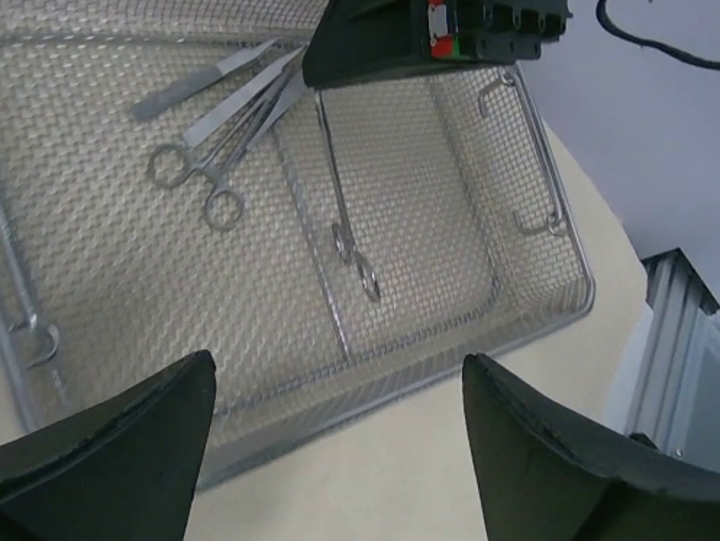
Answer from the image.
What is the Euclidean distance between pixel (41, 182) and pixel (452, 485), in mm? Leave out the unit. 292
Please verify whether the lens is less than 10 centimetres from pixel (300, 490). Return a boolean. False
